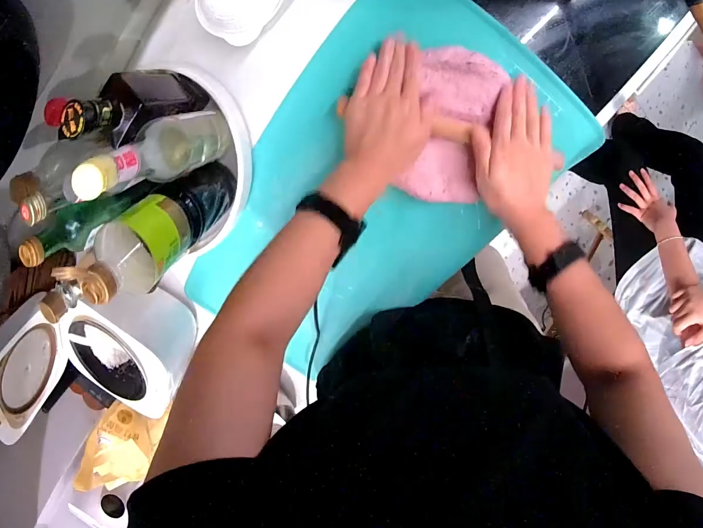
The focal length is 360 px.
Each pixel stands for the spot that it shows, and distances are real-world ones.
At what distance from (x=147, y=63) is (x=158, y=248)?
33.1cm

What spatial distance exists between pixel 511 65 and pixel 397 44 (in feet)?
0.437

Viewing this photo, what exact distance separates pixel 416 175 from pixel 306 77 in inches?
7.20

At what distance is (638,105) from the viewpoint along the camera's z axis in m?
0.965

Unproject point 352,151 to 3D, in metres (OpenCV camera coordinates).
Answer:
(0.000, -0.123, 0.383)

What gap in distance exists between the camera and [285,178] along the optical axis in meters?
0.464

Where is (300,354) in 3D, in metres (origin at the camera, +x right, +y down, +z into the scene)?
(-0.089, 0.155, 0.607)

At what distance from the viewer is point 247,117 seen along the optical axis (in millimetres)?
438

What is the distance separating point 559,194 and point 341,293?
1.073 metres

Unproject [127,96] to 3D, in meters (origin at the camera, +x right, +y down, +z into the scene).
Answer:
(-0.223, -0.162, 0.278)

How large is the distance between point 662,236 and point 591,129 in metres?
0.413

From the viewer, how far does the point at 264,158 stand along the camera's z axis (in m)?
0.458

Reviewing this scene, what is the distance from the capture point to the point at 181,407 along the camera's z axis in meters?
0.246

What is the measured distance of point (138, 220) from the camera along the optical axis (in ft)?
0.957

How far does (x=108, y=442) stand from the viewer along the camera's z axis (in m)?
0.493

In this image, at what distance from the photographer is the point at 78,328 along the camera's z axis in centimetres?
49.8

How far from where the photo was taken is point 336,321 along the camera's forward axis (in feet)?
1.852
